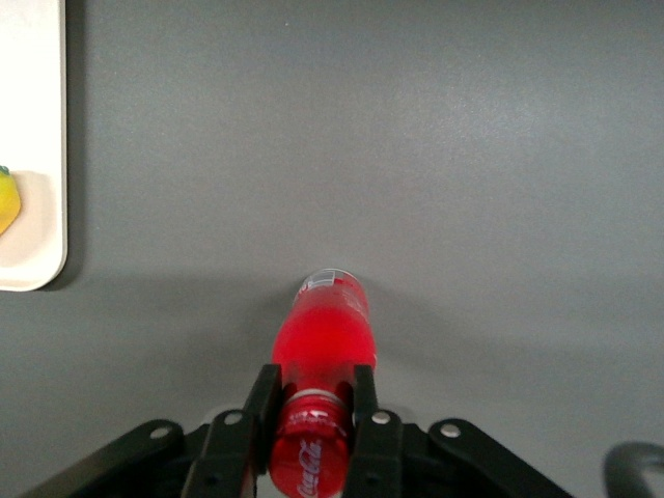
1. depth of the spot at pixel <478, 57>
27.8 cm
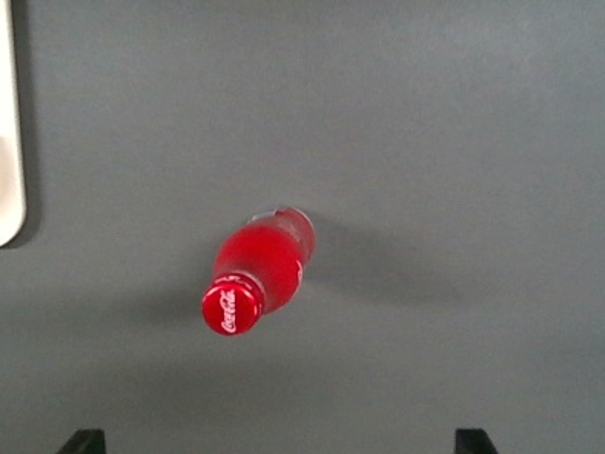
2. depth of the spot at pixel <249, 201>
45.2 cm
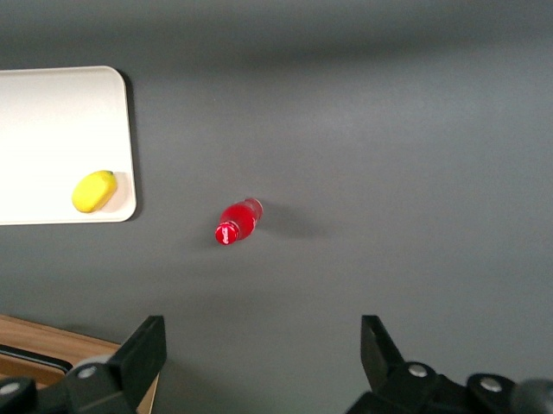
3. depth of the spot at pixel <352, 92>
56.0 cm
